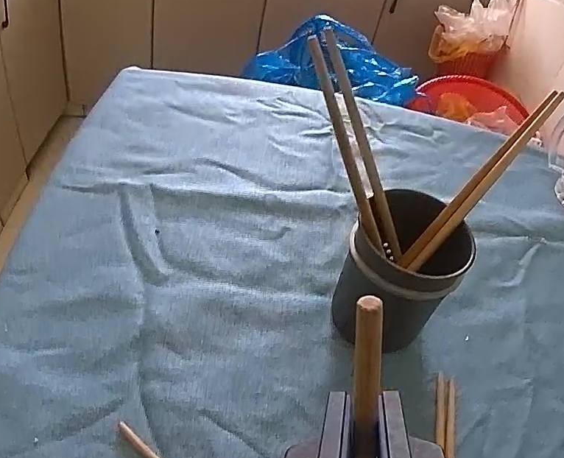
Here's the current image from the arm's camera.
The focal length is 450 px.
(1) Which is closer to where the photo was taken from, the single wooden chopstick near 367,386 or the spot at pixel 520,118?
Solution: The single wooden chopstick near 367,386
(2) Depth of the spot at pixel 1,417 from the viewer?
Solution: Around 25.5 cm
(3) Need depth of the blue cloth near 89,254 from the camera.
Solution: Around 35.9 cm
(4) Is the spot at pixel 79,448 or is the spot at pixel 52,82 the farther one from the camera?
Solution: The spot at pixel 52,82
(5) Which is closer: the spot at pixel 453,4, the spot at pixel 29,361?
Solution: The spot at pixel 29,361
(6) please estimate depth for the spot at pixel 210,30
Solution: Around 140.3 cm
